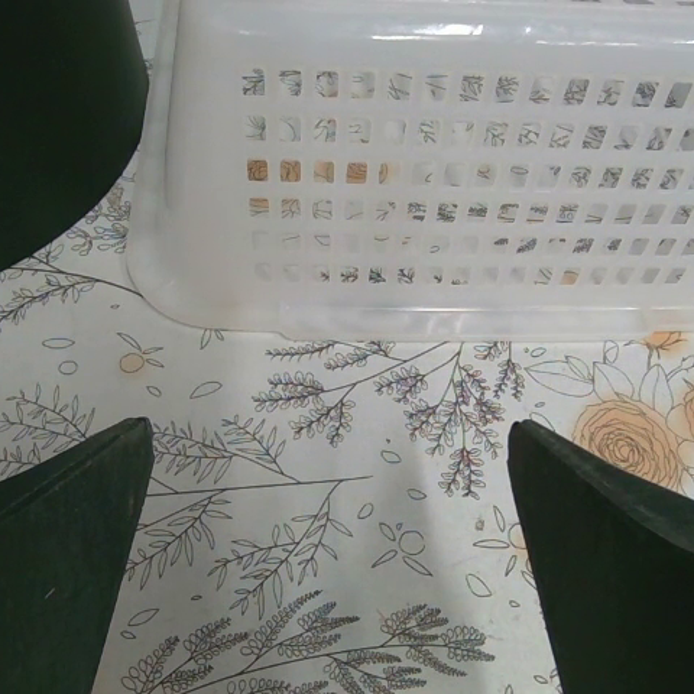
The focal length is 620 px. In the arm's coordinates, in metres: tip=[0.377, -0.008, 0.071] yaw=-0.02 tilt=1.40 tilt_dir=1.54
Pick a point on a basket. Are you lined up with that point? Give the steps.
Basket: at (438, 169)
Going straight down, the gripper lands at: (324, 507)
Error right in the image ≈ 0.032 m
Error up in the image ≈ 0.090 m
Image right, in the arm's axes = (cos(yaw), sin(yaw)) = (cos(-0.02), sin(-0.02)) = (1.000, -0.020)
Image up, in the arm's axes = (-sin(yaw), cos(yaw)) = (0.020, 1.000)
Move = error right × image right + error up × image up = 0.032 × (1.000, -0.020) + 0.090 × (0.020, 1.000) = (0.034, 0.089) m
Goal = tip + move = (0.377, -0.008) + (0.034, 0.089) = (0.411, 0.081) m
Distance to move = √(0.034² + 0.089²) = 0.095 m
Lined up (within 0.02 m)? 0.095 ≥ 0.02, so no
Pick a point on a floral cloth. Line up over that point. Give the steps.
Floral cloth: at (327, 570)
Going straight down, the gripper lands at: (324, 507)
Error right in the image ≈ 0.000 m
Error up in the image ≈ -0.020 m
Image right, in the arm's axes = (cos(yaw), sin(yaw)) = (cos(-0.02), sin(-0.02)) = (1.000, -0.020)
Image up, in the arm's axes = (-sin(yaw), cos(yaw)) = (0.020, 1.000)
Move = error right × image right + error up × image up = 0.000 × (1.000, -0.020) + (-0.020) × (0.020, 1.000) = (0.000, -0.020) m
Goal = tip + move = (0.377, -0.008) + (0.000, -0.020) = (0.377, -0.028) m
Distance to move = √(0.000² + (-0.020)²) = 0.02000 m
Lined up to begin with (within 0.02 m)? 0.02000 ≥ 0.02, so no
